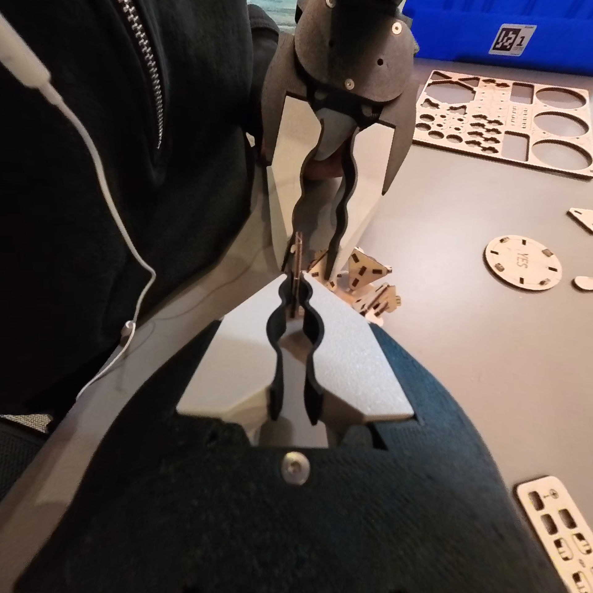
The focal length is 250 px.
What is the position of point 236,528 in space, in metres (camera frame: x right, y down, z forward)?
(-0.010, 0.039, 0.042)

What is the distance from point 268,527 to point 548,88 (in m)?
0.527

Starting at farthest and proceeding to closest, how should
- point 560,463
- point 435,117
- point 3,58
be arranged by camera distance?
1. point 435,117
2. point 560,463
3. point 3,58

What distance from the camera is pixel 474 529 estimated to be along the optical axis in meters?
0.042

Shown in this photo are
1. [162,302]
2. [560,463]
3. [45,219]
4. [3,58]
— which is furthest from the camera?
[162,302]

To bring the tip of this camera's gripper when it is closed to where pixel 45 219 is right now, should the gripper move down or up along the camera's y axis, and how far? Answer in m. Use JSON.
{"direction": "up", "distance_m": 0.019}

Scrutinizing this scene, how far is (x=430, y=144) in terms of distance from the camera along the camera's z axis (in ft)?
0.894

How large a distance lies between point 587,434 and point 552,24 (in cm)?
47.2

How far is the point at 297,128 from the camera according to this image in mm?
148

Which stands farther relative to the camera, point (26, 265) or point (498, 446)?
point (498, 446)

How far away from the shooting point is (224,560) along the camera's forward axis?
0.128 feet

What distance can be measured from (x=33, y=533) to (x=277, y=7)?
1.544 metres

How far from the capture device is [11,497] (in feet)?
0.451

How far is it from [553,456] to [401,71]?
0.236 m

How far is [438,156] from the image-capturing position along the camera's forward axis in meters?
0.268

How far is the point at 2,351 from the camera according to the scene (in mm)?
119

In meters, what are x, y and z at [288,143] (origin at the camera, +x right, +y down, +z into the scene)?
(-0.005, -0.091, 0.149)

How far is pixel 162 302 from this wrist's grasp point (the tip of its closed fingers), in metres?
0.115

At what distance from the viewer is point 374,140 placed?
154mm

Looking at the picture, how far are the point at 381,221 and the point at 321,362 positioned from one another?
18.7 centimetres

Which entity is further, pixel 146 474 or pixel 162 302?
pixel 162 302

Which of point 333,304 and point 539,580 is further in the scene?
point 333,304

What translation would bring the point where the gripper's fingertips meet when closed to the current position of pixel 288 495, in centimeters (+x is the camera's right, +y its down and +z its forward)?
(-0.2, 5.1, -10.6)

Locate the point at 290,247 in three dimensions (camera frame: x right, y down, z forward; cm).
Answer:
(-0.4, -3.1, 15.9)

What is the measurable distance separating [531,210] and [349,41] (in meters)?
0.211

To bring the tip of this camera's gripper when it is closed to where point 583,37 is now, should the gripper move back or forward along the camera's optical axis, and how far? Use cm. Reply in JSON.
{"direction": "forward", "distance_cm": 15.4}

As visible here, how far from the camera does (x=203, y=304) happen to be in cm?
19.2
